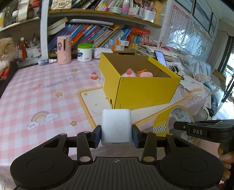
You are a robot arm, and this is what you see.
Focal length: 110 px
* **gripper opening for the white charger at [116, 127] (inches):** 1.5
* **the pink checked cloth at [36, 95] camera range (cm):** 32.8
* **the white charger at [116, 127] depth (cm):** 13.8
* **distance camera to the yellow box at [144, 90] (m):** 0.313
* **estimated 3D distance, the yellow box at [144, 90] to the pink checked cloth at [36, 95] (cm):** 38.2
